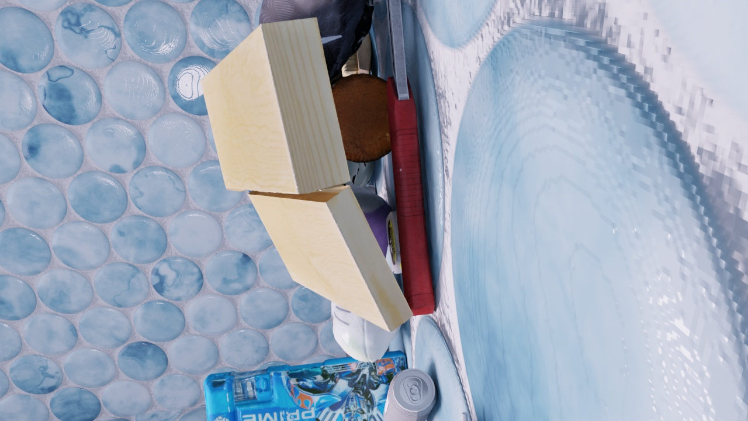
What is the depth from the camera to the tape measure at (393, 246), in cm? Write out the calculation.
Edge pixels: (389, 212), (395, 274)
True size parallel to the image plane ≈ 6.4 cm
Size in the image = √((395 - 389)² + (274 - 212)²) = 62 px
Focal length ≈ 540 px
Depth = focal length × true size / size in the image = 540 × 6.4 / 62 = 55.7 cm
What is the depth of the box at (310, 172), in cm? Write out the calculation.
Edge pixels: (282, 21), (381, 328)
True size parallel to the image plane ≈ 30.5 cm
Size in the image = √((381 - 282)² + (328 - 21)²) = 323 px
Depth = focal length × true size / size in the image = 540 × 30.5 / 323 = 51.0 cm
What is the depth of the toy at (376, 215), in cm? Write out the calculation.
Edge pixels: (359, 186), (365, 362)
True size parallel to the image plane ≈ 21.1 cm
Size in the image = √((365 - 359)² + (362 - 186)²) = 176 px
Depth = focal length × true size / size in the image = 540 × 21.1 / 176 = 64.7 cm
